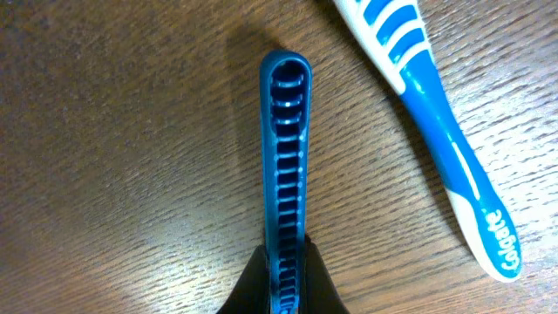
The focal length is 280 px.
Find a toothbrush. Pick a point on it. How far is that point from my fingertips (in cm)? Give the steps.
Where the fingertips would meet: pixel (275, 260), depth ≈ 9.5 cm
Toothbrush: pixel (285, 70), depth ≈ 6.3 cm
Ahead = object depth - fingertip depth = 6.3 - 9.5 = -3.2 cm
Right of the fingertips ≈ 0.2 cm
Down from the fingertips ≈ -5.4 cm
Straight-line distance = √(ahead² + right² + down²) = √((-3.2)² + 0.2² + (-5.4)²) = 6.3 cm
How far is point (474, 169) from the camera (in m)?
0.069
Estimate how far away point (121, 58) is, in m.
0.072
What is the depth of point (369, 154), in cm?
8.0
